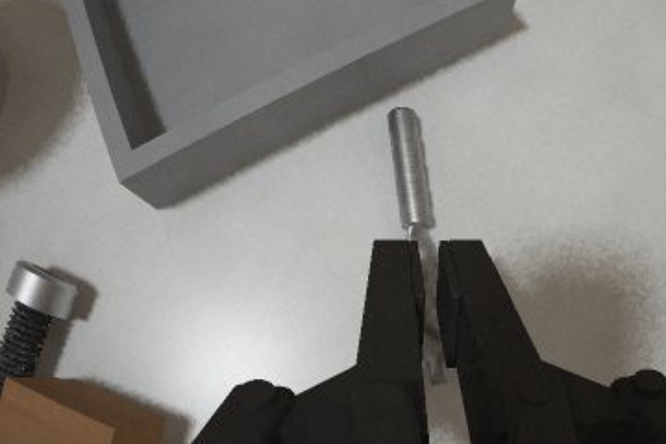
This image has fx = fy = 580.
To center the point at [539, 6] on the gripper's axis, what sideways and vertical motion is required (inches)? Roughly is fine. Say it as you would aloud.
Two inches to the right, two inches up.
aim check on the bolt, tolerance 2 inches
No.
how should u move the fingers to reach the cube located at [71, 431] (side, height, depth)
Measure in inches. Roughly is fine. Say it as you would aloud.
Three inches to the left, one inch down, one inch back.
Please say if the point at [591, 322] is on the left or right of the tool.
Right.
